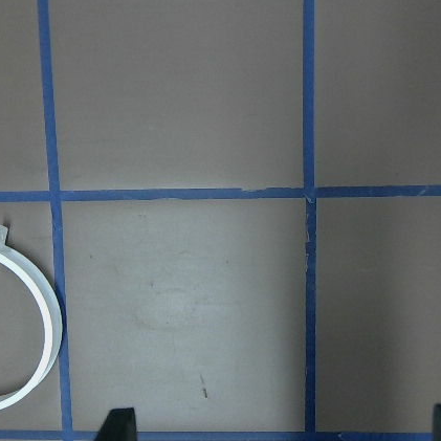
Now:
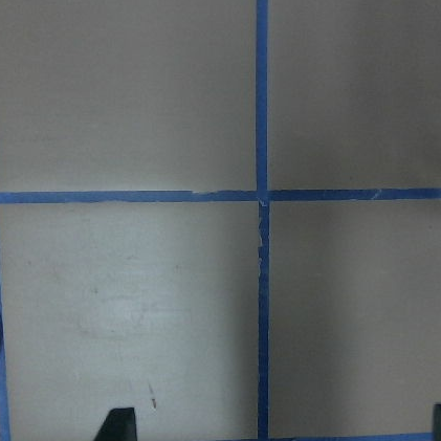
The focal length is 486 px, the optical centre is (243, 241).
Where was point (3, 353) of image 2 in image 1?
[66, 342]
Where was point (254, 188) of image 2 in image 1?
[301, 185]
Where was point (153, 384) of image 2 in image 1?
[204, 375]
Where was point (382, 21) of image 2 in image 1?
[428, 21]
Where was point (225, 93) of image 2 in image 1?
[274, 95]
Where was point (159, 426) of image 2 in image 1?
[210, 416]
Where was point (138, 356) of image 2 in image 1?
[190, 347]
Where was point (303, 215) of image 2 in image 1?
[349, 211]
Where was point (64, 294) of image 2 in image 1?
[122, 287]
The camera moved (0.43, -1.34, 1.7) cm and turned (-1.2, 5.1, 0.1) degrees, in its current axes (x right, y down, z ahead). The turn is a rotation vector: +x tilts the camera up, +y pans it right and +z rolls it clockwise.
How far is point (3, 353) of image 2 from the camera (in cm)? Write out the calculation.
Same point in image 1: (66, 342)
Lens distortion: small
With the camera's turn undone = (66, 342) rotated by (1.2, -5.1, -0.1) degrees = (16, 335)
Parallax in y = 335 − 353 = -18 px
Pixels from centre = 335 − 241 = 94 px
Depth = (focal length × move down − pixels from centre × move ahead) ÷ parallax = (486 × (-1.34) − 94 × 1.7) ÷ (-18) = (-651.24 − 159.8) ÷ (-18) = -811.04 ÷ (-18) = 45.1 cm
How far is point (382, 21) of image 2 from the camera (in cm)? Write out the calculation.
Same point in image 1: (428, 21)
Lens distortion: small
With the camera's turn undone = (428, 21) rotated by (1.2, -5.1, -0.1) degrees = (381, 15)
Parallax in y = 15 − 21 = -6 px, too small to triangulate
Estimated depth ≈ 42.1 cm
